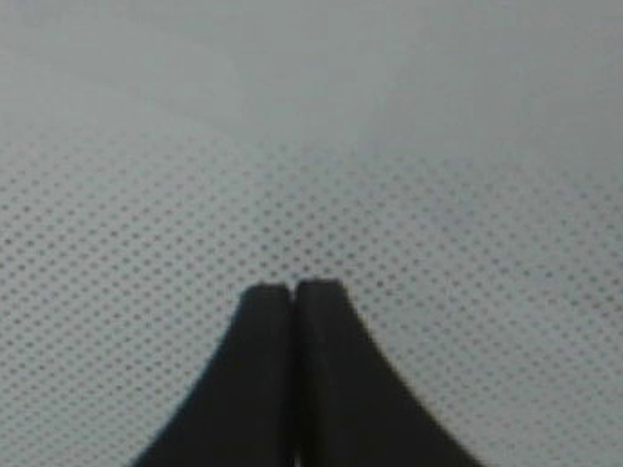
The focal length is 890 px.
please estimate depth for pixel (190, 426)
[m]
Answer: 0.086m
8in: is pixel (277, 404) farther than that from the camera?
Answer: Nope
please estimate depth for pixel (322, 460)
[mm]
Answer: 82mm
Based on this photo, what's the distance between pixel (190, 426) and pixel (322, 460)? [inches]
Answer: 0.5in
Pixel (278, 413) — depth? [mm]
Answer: 89mm
